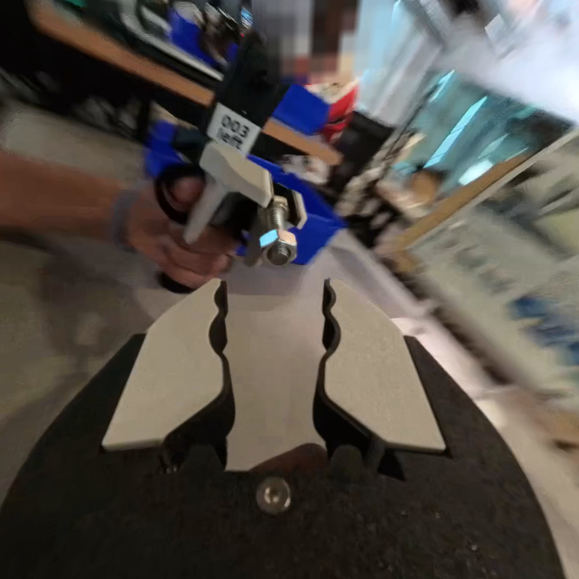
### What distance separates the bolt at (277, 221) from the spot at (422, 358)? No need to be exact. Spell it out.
nine centimetres

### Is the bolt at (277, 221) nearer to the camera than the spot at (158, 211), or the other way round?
the bolt at (277, 221)

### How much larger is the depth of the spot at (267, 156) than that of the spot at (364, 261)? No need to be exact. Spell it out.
thirteen centimetres

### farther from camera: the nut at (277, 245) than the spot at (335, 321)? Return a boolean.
true

